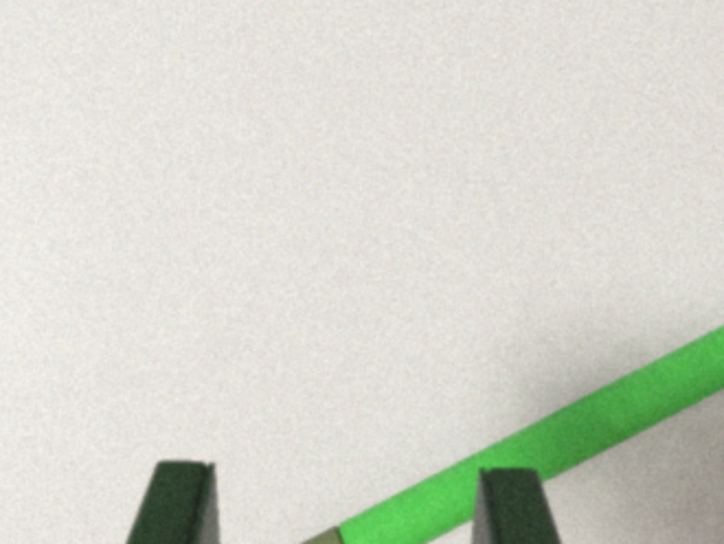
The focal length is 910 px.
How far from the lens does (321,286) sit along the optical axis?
21.2 cm

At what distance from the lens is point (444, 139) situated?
212 millimetres

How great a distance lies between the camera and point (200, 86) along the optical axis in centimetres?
20.8

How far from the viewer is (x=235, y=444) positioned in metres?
0.21

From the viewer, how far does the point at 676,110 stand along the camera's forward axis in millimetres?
215

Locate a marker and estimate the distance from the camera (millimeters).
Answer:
[553, 444], 204 millimeters

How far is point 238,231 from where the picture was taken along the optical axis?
0.21 metres

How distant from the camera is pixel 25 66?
0.675 feet

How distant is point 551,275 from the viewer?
0.21m
